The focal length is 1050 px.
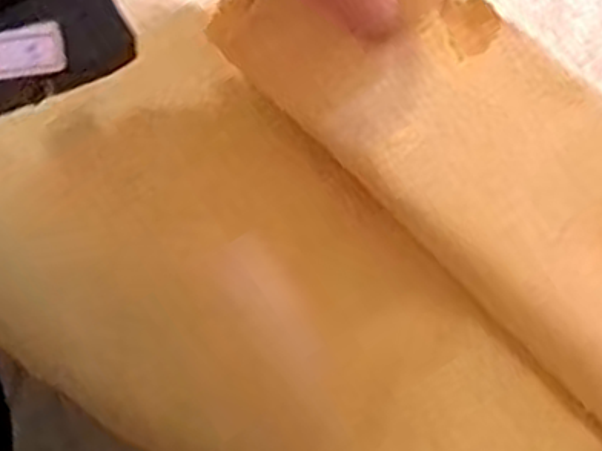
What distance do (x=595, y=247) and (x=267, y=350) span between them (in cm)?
12.7

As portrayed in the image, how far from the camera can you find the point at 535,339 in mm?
370

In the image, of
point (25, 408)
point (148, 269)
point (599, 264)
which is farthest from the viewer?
point (25, 408)

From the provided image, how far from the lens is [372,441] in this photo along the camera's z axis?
1.283 feet

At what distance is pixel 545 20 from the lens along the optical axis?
464 mm

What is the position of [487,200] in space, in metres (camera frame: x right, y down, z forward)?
(0.066, -0.009, 0.372)

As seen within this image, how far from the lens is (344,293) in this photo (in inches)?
15.52

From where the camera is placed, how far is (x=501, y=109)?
0.372 metres

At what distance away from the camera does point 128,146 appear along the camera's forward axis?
1.386 ft

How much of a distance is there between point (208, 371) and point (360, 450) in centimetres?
6.6

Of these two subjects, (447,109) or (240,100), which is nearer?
(447,109)

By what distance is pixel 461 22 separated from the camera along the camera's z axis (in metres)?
0.384

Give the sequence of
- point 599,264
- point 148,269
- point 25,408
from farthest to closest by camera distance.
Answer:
point 25,408 > point 148,269 > point 599,264

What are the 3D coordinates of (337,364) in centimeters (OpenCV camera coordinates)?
(1.4, 5.2, 39.3)

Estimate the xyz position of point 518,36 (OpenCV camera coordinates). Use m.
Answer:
(0.078, -0.068, 0.376)

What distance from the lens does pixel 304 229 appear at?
405mm

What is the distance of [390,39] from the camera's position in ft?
1.288

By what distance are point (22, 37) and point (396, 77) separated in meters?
0.134

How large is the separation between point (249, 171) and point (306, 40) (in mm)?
57

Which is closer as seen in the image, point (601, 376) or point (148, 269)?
point (601, 376)

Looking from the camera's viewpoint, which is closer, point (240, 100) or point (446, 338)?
point (446, 338)

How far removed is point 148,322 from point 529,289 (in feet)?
0.487
